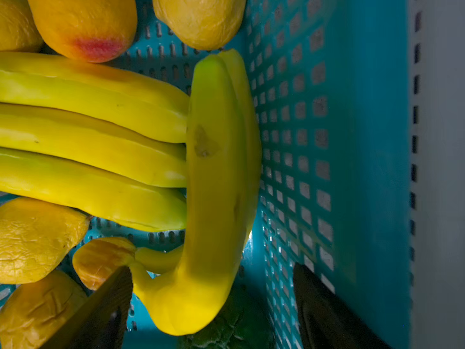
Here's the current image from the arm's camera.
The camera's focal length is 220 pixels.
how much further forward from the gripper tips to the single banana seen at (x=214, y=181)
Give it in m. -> 0.014 metres
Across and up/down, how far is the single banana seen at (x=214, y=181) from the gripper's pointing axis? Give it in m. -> 0.003 metres right and 0.037 metres up
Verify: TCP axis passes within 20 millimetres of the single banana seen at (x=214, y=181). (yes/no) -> no
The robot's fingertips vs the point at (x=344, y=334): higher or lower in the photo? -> higher
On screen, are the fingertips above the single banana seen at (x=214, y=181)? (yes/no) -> no
